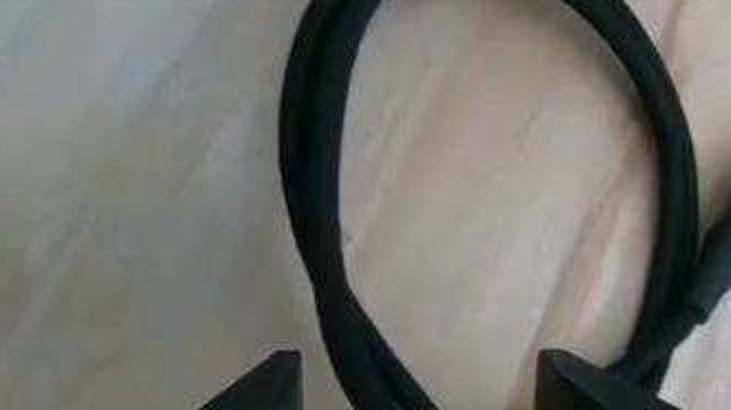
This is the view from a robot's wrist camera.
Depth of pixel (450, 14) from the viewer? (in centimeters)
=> Approx. 15.4 cm
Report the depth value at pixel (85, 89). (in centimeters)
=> Approx. 11.8 cm
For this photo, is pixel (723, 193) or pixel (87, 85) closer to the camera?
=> Pixel (87, 85)
